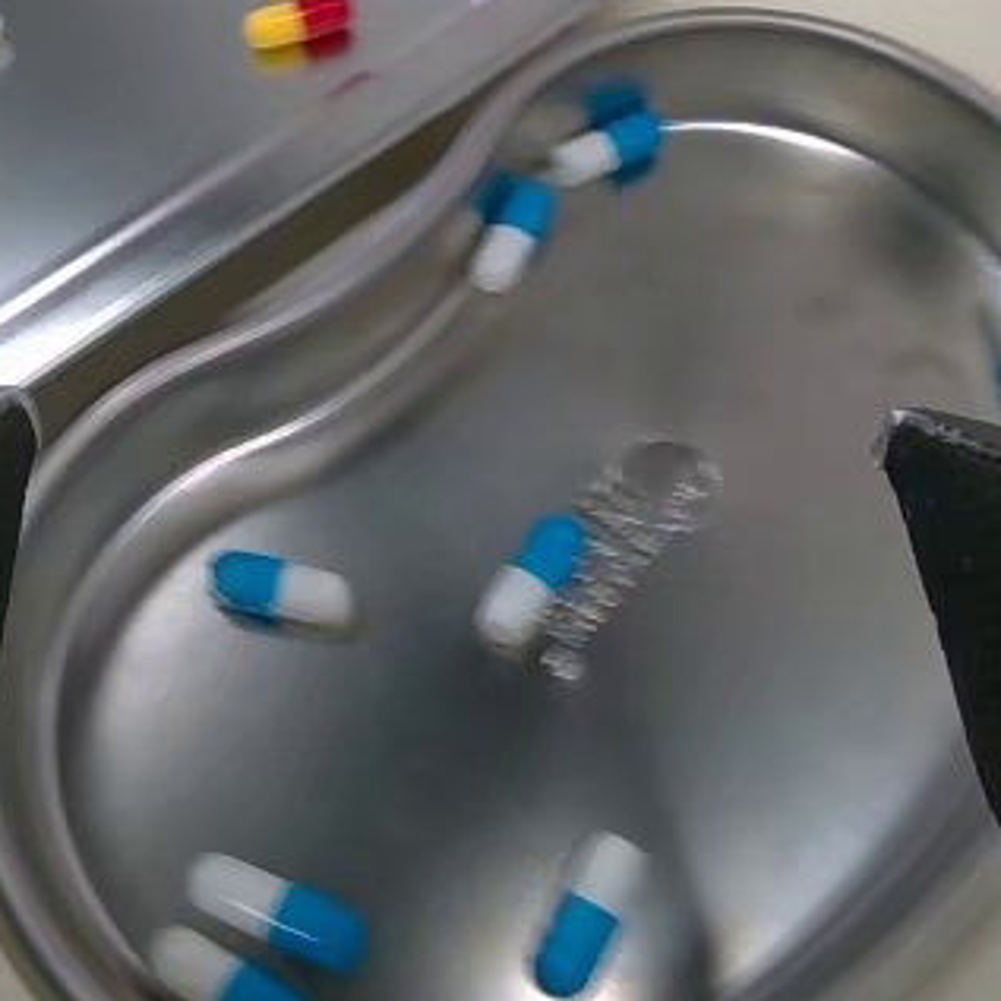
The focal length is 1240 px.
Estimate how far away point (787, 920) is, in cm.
15.4
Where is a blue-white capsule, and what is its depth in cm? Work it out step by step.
Location: (604, 876)
Edges: (553, 992), (621, 839)
Span in pixels = √((621 − 553)² + (992 − 839)²) = 167 px
Real span ≈ 2.1 cm
Distance = focal length × real span / span in pixels = 1240 × 2.1 / 167 = 15.6 cm
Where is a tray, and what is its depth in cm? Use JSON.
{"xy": [737, 307], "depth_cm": 19.8}
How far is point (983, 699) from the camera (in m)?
0.088
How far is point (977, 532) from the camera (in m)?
0.089
